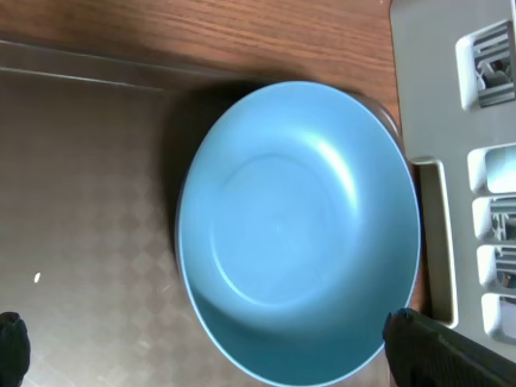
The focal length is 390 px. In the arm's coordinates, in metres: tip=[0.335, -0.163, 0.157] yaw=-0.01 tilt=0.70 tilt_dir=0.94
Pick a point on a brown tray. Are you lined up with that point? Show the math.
Brown tray: pixel (8, 147)
Spot straight below the gripper: (86, 269)
Gap right in the image ≈ -0.048 m
Gap up in the image ≈ 0.074 m
Image right, in the arm's axes = (cos(yaw), sin(yaw)) = (cos(-0.01), sin(-0.01)) = (1.000, -0.010)
Image up, in the arm's axes = (-sin(yaw), cos(yaw)) = (0.010, 1.000)
Move = gap right * image right + gap up * image up = -0.048 * (1.000, -0.010) + 0.074 * (0.010, 1.000) = (-0.047, 0.074) m
New position = tip + move = (0.335, -0.163) + (-0.047, 0.074) = (0.288, -0.089) m
Length of the move = sqrt((-0.047)^2 + 0.074^2) = 0.088 m
Lined up (within 0.02 m)? 0.088 >= 0.02, so no
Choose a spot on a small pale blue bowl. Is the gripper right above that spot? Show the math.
Small pale blue bowl: pixel (297, 235)
Spot straight below the gripper: (86, 269)
Gap right in the image ≈ 0.162 m
Gap up in the image ≈ 0.024 m
Image right, in the arm's axes = (cos(yaw), sin(yaw)) = (cos(-0.01), sin(-0.01)) = (1.000, -0.010)
Image up, in the arm's axes = (-sin(yaw), cos(yaw)) = (0.010, 1.000)
Move = gap right * image right + gap up * image up = 0.162 * (1.000, -0.010) + 0.024 * (0.010, 1.000) = (0.162, 0.022) m
New position = tip + move = (0.335, -0.163) + (0.162, 0.022) = (0.497, -0.141) m
Length of the move = sqrt(0.162^2 + 0.022^2) = 0.163 m
Lined up (within 0.02 m)? 0.163 >= 0.02, so no
